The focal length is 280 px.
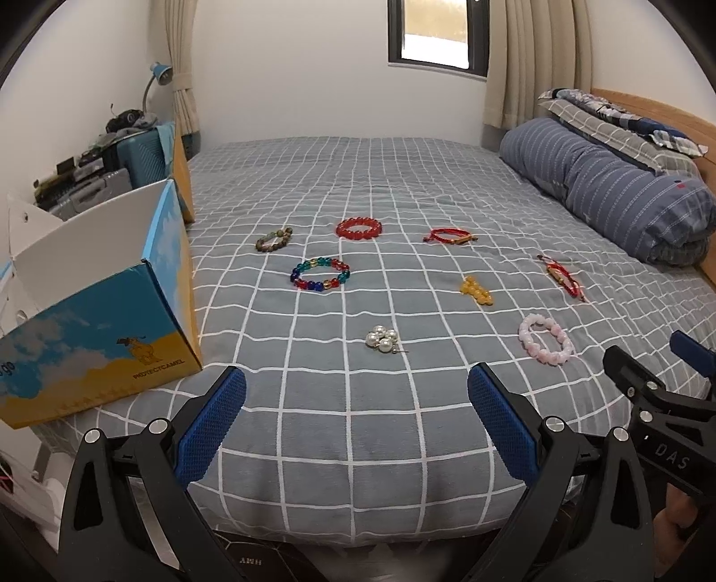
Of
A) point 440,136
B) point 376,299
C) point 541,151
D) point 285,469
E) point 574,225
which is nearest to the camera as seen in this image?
point 285,469

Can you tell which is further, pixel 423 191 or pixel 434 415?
pixel 423 191

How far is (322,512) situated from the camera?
5.51 inches

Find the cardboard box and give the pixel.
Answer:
[112,340]

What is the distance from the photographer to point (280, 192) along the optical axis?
0.63 metres

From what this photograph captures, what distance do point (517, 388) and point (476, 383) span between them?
12.1 cm

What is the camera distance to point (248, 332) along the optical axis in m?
0.24

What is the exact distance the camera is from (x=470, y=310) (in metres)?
0.27

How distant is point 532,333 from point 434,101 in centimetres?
123.4

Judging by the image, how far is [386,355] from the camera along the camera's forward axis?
0.22 metres

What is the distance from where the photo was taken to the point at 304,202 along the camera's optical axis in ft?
1.80

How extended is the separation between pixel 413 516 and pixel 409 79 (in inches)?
55.75

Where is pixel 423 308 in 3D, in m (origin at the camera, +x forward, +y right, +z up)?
(0.273, 0.068, -0.015)

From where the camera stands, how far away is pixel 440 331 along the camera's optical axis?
9.65 inches

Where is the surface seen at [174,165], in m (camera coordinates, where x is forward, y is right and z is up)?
(0.289, -0.250, 0.178)

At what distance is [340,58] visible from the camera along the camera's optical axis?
908 millimetres

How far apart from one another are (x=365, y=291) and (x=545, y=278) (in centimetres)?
26.2

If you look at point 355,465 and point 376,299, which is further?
point 376,299
